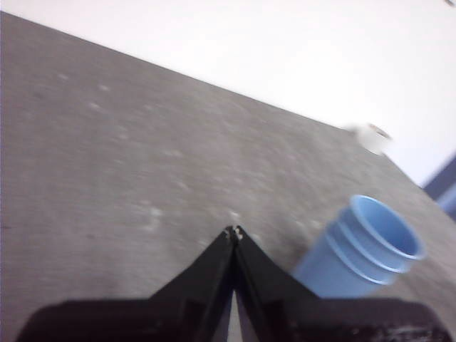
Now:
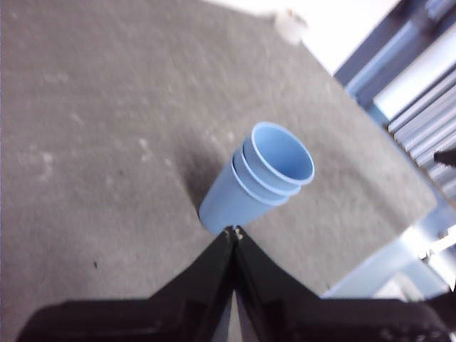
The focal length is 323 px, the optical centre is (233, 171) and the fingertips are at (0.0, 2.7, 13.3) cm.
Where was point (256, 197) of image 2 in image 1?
[358, 270]
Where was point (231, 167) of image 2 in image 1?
[327, 240]
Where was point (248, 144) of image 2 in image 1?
[349, 214]
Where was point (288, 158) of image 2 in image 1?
[393, 233]
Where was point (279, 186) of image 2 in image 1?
[387, 257]
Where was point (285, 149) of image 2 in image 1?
[389, 224]
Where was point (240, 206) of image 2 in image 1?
[337, 282]
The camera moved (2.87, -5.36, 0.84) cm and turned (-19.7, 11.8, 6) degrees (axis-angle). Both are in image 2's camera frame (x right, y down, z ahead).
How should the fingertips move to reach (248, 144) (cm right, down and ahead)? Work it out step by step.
In image 1: (349, 214)
Lens distortion: small
Corrected for the turn = (349, 214) rotated by (19.7, -11.8, -6) degrees = (277, 93)
Parallax in y = 93 - 144 = -51 px
Pixels from centre = 93 - 171 = -78 px
Depth = (focal length × move down - pixels from centre × move ahead) / parallax = (323 × (-5.36) - (-78) × 0.84) / (-51) = (-1731.28 - (-65.52)) / (-51) = -1665.76 / (-51) = 32.7 cm
Right of the camera = (x - centre x) × depth / focal length = (248 - 233) × 32.7 / 323 = 1.5 cm
Down from the camera = (y - centre y) × depth / focal length = (144 - 171) × 32.7 / 323 = -2.7 cm
Offset = (right, down, depth) - fingertips = (1.5, -2.7, 32.7) - (0.0, 2.7, 13.3) = (1.5, -5.4, 19.4) cm
Would closing now pinch that exact spot? no
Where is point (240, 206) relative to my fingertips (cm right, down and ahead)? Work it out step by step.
In image 1: (337, 282)
Lens distortion: small
Corrected for the turn = (337, 282) rotated by (19.7, -11.8, -6) degrees = (268, 158)
Parallax in y = 158 - 206 = -48 px
Pixels from centre = 158 - 171 = -13 px
Depth = (focal length × move down - pixels from centre × move ahead) / parallax = (323 × (-5.36) - (-13) × 0.84) / (-48) = (-1731.28 - (-10.92)) / (-48) = -1720.36 / (-48) = 35.8 cm
Right of the camera = (x - centre x) × depth / focal length = (240 - 233) × 35.8 / 323 = 0.8 cm
Down from the camera = (y - centre y) × depth / focal length = (206 - 171) × 35.8 / 323 = 3.9 cm
Offset = (right, down, depth) - fingertips = (0.8, 3.9, 35.8) - (0.0, 2.7, 13.3) = (0.8, 1.2, 22.5) cm
Would closing now pinch that exact spot? no
